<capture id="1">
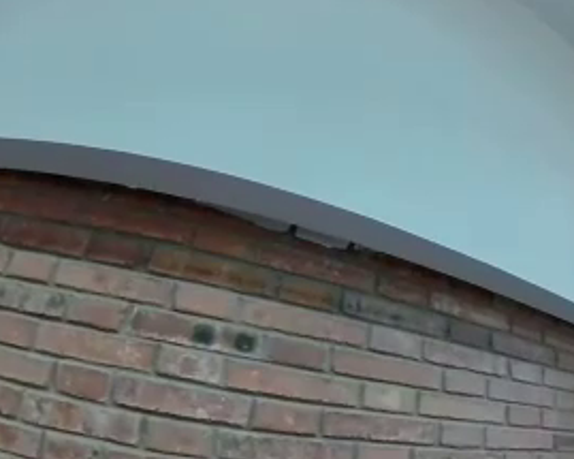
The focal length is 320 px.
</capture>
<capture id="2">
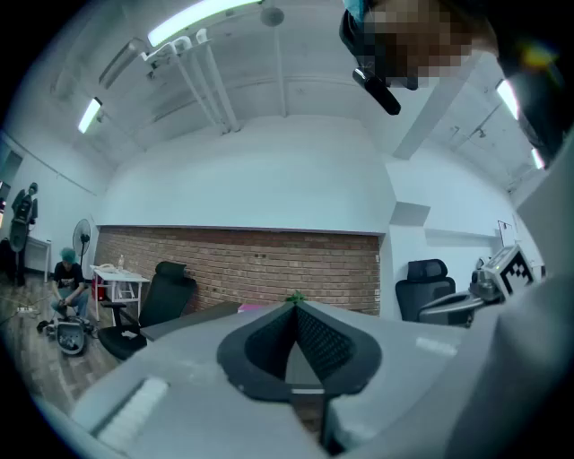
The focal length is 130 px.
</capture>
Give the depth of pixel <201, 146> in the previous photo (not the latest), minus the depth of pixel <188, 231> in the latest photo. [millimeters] -682 mm
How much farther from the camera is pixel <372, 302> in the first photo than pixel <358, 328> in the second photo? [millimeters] 546 mm
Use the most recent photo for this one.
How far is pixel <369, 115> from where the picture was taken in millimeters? 1193 mm
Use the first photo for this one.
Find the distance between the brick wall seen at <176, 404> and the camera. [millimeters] 499 mm
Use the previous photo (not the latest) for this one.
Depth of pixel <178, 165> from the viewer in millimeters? 562 mm
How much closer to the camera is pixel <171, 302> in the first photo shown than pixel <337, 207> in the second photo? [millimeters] 488 mm
